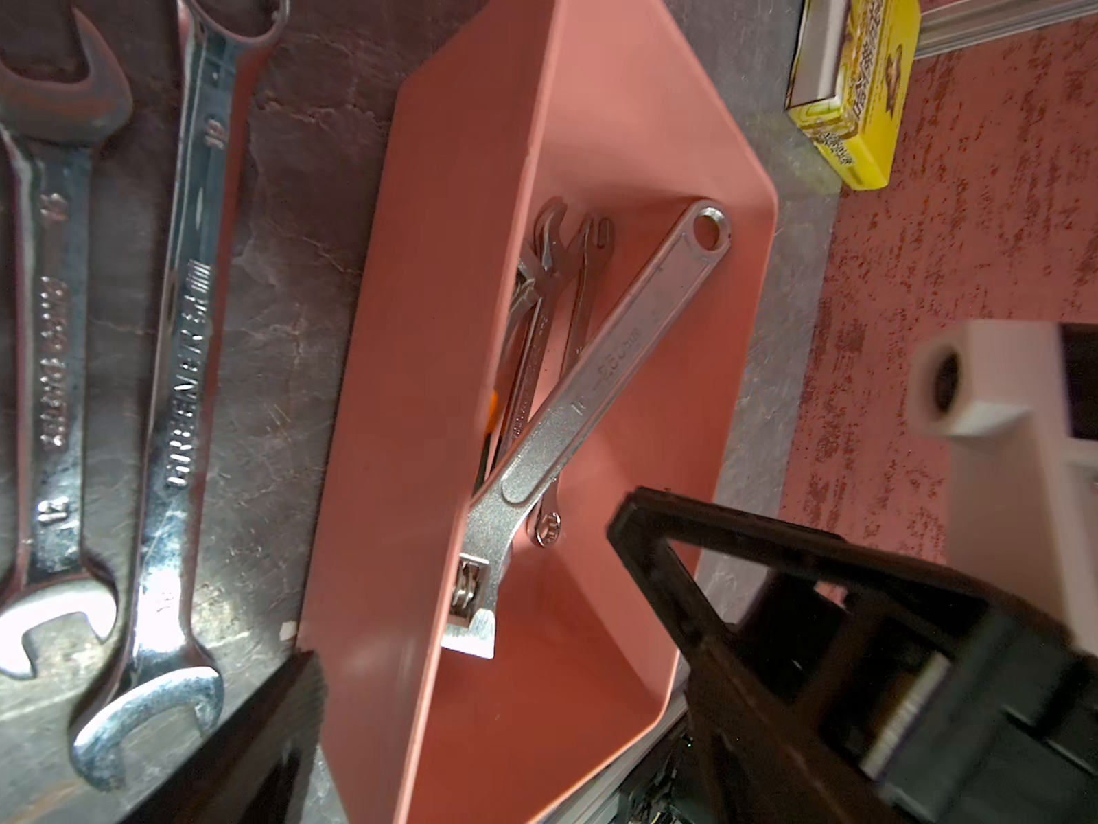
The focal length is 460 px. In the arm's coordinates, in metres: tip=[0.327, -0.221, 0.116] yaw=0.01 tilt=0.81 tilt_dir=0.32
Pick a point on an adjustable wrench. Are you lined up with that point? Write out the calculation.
Adjustable wrench: pixel (651, 304)
Spot straight below the gripper: (418, 597)
Error right in the image: about 0.135 m
Error up in the image: about 0.064 m
Image right, in the arm's axes = (cos(yaw), sin(yaw)) = (cos(0.01), sin(0.01)) = (1.000, 0.010)
Image up, in the arm's axes = (-sin(yaw), cos(yaw)) = (-0.010, 1.000)
Move = error right * image right + error up * image up = 0.135 * (1.000, 0.010) + 0.064 * (-0.010, 1.000) = (0.134, 0.065) m
Target = tip + move = (0.327, -0.221) + (0.134, 0.065) = (0.461, -0.156) m
Distance to move = sqrt(0.134^2 + 0.065^2) = 0.149 m
Lined up (within 0.02 m)? 0.149 >= 0.02, so no
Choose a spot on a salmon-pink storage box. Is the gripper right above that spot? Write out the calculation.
Salmon-pink storage box: pixel (459, 759)
Spot straight below the gripper: (418, 597)
Error right in the image: about 0.020 m
Error up in the image: about -0.076 m
Image right, in the arm's axes = (cos(yaw), sin(yaw)) = (cos(0.01), sin(0.01)) = (1.000, 0.010)
Image up, in the arm's axes = (-sin(yaw), cos(yaw)) = (-0.010, 1.000)
Move = error right * image right + error up * image up = 0.020 * (1.000, 0.010) + (-0.076) * (-0.010, 1.000) = (0.021, -0.076) m
Target = tip + move = (0.327, -0.221) + (0.021, -0.076) = (0.348, -0.297) m
Distance to move = sqrt(0.021^2 + (-0.076)^2) = 0.079 m
Lined up (within 0.02 m)? 0.079 >= 0.02, so no
